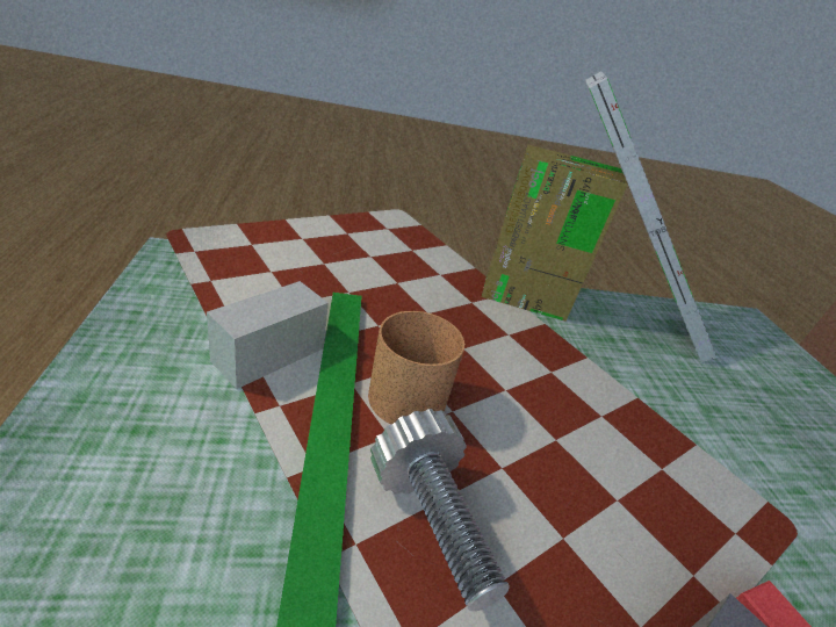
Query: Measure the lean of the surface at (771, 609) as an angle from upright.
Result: 90 deg.
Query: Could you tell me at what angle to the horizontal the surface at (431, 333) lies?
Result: 90 deg.
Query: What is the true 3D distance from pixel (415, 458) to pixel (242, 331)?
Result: 12.4 cm.
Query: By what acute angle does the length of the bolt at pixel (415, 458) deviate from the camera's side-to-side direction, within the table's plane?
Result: 67 deg.
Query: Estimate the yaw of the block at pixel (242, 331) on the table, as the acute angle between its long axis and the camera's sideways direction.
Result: 48 deg.
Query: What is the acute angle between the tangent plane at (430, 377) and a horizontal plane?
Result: 90 deg.
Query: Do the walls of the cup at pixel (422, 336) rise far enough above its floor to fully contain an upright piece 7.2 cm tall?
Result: No.
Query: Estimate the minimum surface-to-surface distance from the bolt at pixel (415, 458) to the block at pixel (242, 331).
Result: 9.7 cm.
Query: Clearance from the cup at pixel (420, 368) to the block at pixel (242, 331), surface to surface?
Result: 4.6 cm.
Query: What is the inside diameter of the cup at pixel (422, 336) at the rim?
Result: 4.9 cm.
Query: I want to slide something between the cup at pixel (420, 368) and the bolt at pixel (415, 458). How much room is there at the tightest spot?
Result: 2.5 cm.
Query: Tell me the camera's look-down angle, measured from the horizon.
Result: 34 deg.
